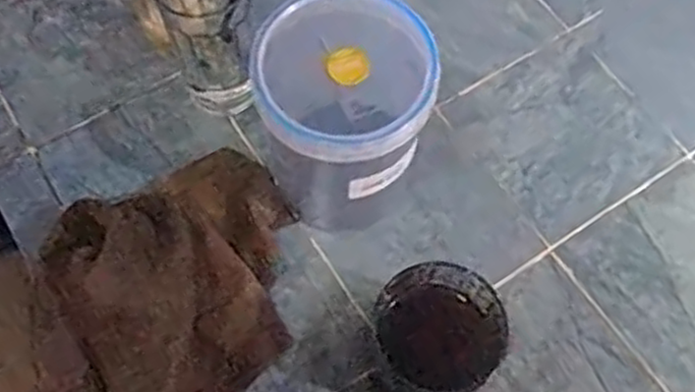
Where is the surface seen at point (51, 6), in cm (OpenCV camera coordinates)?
(-27.5, -17.5, 70.2)

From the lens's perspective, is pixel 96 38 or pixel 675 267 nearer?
pixel 675 267

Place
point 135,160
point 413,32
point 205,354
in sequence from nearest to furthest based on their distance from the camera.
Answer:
1. point 413,32
2. point 205,354
3. point 135,160

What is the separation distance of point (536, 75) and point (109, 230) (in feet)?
1.242

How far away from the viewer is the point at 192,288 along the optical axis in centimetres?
56.4

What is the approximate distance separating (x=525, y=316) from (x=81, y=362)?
0.317 m

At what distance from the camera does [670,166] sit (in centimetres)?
63.6

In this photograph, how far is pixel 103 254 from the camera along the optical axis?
55.1 cm

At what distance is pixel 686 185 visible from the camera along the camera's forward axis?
628 mm

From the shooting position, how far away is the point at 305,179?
2.009 feet

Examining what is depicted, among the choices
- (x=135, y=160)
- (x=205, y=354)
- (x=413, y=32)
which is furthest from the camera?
(x=135, y=160)

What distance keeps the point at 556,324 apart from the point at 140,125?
37.0 cm

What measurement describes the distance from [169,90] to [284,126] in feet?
0.727

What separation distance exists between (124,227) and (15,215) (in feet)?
0.401

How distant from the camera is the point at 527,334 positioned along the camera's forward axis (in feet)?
1.876

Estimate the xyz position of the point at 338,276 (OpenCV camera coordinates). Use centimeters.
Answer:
(-0.7, 6.1, 58.9)

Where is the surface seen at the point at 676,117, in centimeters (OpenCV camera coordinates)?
(28.1, -6.7, 65.6)

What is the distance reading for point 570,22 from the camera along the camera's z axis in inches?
27.31

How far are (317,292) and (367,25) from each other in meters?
0.202

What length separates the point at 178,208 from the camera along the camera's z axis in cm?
57.9

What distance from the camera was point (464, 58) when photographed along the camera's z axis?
66.7cm

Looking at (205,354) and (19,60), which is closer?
(205,354)

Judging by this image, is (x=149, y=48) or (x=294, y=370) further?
(x=149, y=48)
